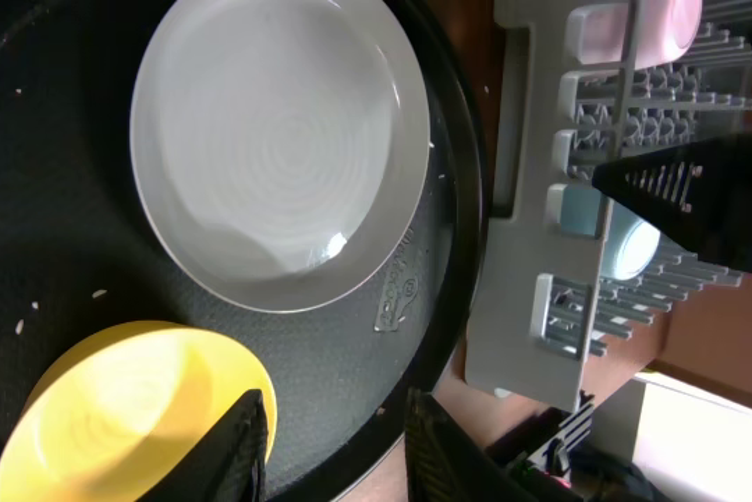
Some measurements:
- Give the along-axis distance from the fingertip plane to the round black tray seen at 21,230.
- 0.106 m.
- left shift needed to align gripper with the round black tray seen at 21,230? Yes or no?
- Yes.
